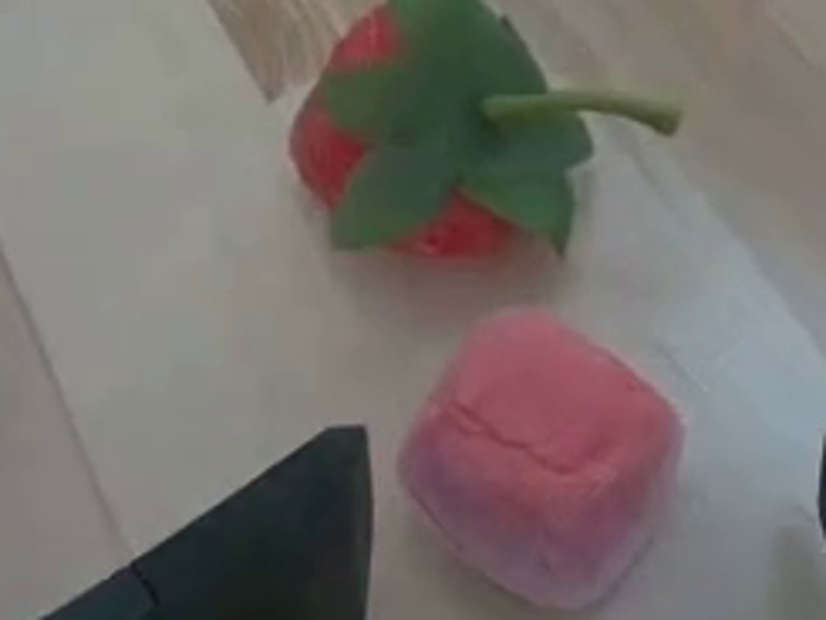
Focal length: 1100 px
In terms of width, is the pink cube at column 541, row 449 larger than 50 millimetres?
1) Yes
2) No
-> 2
Which lateral direction should the pink cube at column 541, row 449 be displaced in so that it is horizontally centred in the frame, the camera remaining stationary?
1) right
2) left
-> 2
The strawberry at column 426, row 119 remains still. In the picture, must the pink cube at column 541, row 449 travel down or up to get to it?
1) up
2) down
-> 1
